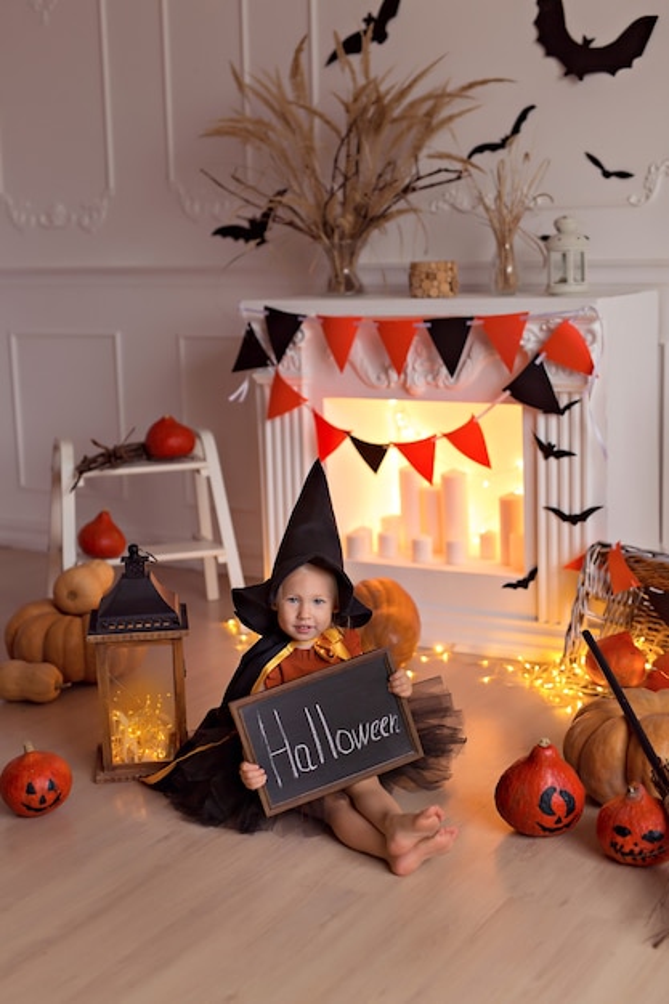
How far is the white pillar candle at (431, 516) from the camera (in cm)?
398.8
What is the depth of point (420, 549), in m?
3.91
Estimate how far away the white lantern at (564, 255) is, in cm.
366.0
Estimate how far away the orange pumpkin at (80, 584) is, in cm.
356.8
